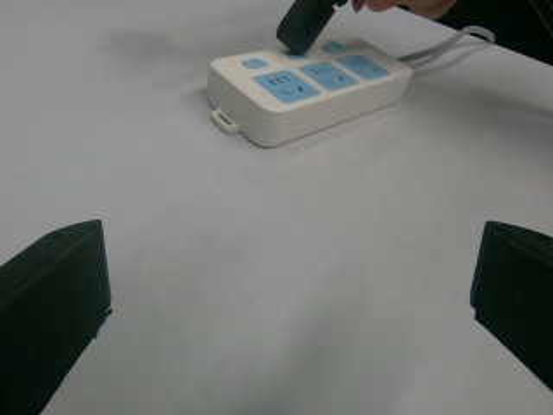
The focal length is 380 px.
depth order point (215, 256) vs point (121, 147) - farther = Point (121, 147).
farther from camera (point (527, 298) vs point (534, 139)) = Point (534, 139).
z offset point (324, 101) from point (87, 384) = 12 cm.
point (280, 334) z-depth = 16 cm.
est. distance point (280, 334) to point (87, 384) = 7 cm.
